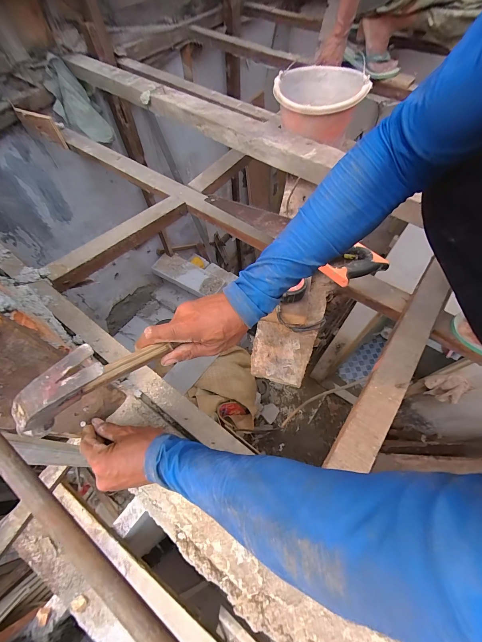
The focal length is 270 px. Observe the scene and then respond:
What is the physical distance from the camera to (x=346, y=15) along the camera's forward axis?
32.84 inches

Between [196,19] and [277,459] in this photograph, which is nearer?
[277,459]

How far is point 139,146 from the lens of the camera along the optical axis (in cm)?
156.4

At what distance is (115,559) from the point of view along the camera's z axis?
1066 mm

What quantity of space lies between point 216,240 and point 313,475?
265.0cm

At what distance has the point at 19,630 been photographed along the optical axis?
39.94 inches

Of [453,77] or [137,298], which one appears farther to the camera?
[137,298]

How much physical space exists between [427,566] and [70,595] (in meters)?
1.479

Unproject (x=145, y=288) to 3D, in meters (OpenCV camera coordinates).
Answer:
(-0.806, -0.275, 2.283)

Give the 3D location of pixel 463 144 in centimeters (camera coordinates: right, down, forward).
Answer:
(19.3, -15.3, 23.3)

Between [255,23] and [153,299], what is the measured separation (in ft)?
6.619

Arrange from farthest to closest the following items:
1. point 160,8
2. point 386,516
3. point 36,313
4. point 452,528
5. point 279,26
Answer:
1. point 279,26
2. point 160,8
3. point 36,313
4. point 386,516
5. point 452,528

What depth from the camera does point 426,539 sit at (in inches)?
5.35

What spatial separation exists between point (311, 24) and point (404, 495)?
2942 millimetres

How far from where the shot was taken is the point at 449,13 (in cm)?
89.6

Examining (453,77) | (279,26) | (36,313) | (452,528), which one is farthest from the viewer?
(279,26)

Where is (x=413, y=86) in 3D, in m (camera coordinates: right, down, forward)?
(0.705, -0.960, 1.104)

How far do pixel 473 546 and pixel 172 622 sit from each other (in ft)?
4.222

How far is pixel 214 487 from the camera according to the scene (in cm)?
26.3

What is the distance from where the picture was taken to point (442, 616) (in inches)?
4.88

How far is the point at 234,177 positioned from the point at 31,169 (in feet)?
3.288

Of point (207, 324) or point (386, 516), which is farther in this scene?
point (207, 324)

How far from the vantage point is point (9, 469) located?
0.377 ft
